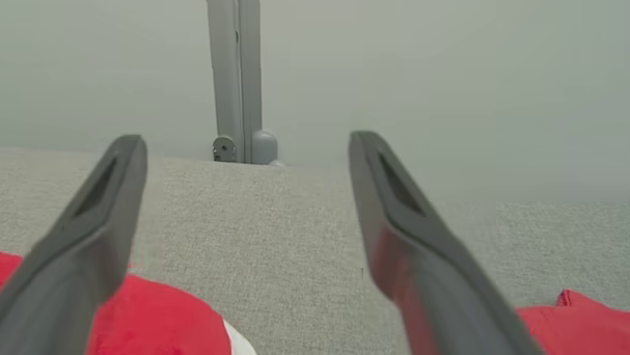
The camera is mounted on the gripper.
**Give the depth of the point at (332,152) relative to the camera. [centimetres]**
About 78.8 centimetres.

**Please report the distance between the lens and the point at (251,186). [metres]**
About 0.440 metres.

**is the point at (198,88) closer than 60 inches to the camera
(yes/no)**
Yes.

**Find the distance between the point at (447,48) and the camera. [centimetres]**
About 68.7 centimetres.

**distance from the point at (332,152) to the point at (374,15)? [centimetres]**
About 21.6 centimetres.

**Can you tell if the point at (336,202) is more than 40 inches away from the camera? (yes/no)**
No.

